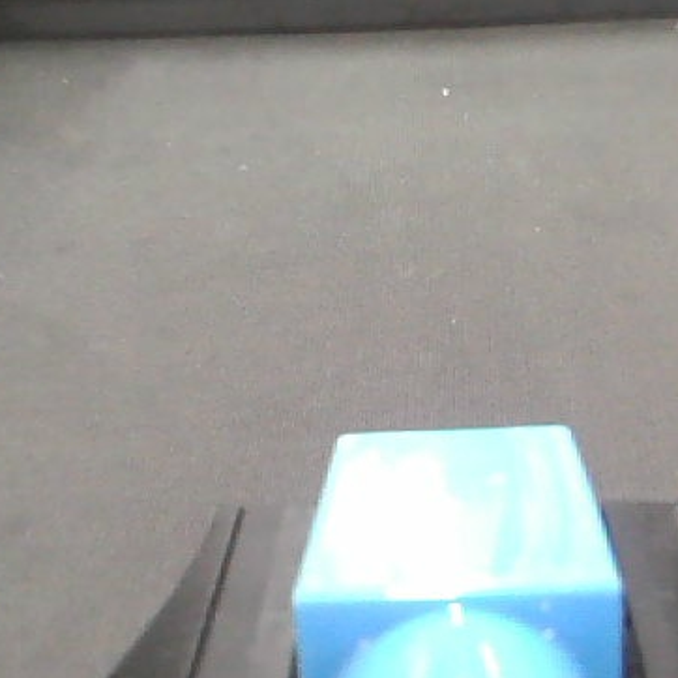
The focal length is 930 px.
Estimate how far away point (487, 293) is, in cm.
54.2
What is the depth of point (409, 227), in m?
0.595
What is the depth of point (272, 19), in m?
0.793
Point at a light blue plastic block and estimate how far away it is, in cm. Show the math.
Pixel: (465, 530)
Opposite edges: (296, 614), (622, 614)
Size in the image = 622 - 296 = 326 px
Physical size ≈ 3.1 cm
Depth = focal length * physical size / size in the image = 930 * 3.1 / 326 = 8.8 cm
